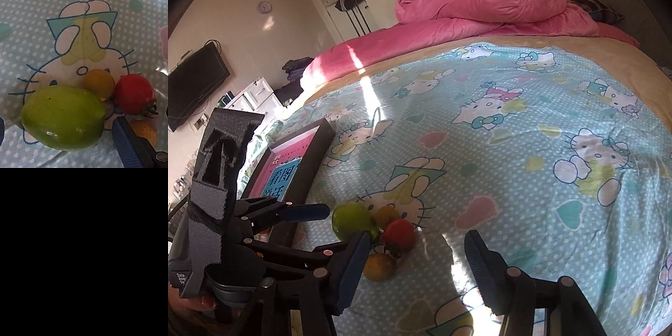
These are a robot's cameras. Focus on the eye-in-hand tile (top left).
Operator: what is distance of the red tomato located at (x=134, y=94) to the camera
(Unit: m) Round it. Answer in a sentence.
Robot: The distance between the lens and the red tomato located at (x=134, y=94) is 0.12 meters.
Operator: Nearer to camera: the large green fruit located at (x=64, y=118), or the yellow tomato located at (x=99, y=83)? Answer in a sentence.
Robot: In the comparison between the large green fruit located at (x=64, y=118) and the yellow tomato located at (x=99, y=83), the closer to the camera is the large green fruit.
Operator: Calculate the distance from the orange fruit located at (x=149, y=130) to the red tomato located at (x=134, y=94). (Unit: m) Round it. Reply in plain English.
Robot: Straight-line distance, the orange fruit located at (x=149, y=130) to the red tomato located at (x=134, y=94): 0.03 meters.
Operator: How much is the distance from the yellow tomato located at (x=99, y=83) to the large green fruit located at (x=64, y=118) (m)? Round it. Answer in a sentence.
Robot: The Euclidean distance from the yellow tomato located at (x=99, y=83) to the large green fruit located at (x=64, y=118) measures 0.04 meters.
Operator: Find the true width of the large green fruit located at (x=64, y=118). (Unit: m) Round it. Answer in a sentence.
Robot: The large green fruit located at (x=64, y=118) is approximately 0.05 meters in width.
